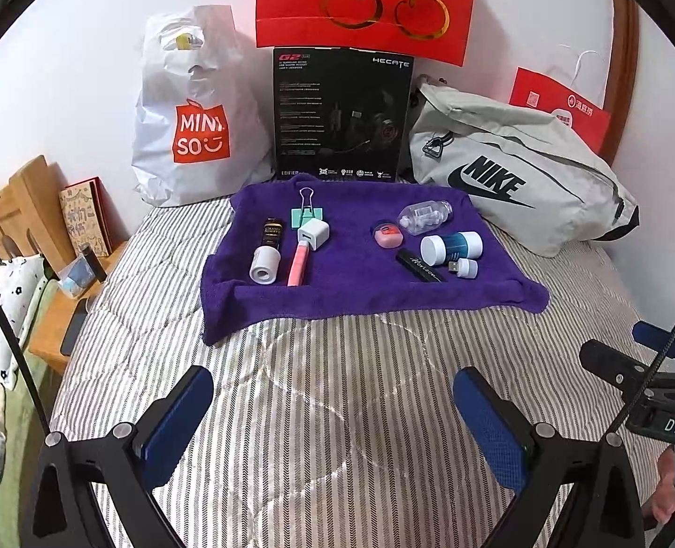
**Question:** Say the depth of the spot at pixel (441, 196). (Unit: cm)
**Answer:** approximately 41.3 centimeters

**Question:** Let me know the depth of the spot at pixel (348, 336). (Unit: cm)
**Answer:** approximately 26.7 centimeters

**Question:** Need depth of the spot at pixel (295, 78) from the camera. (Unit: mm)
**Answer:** approximately 349 millimeters

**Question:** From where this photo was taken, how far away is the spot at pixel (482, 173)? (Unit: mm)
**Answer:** approximately 377 millimeters

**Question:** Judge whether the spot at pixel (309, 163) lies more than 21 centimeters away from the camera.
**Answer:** yes

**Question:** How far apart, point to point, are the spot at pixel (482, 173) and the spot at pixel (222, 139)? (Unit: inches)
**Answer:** approximately 14.8 inches

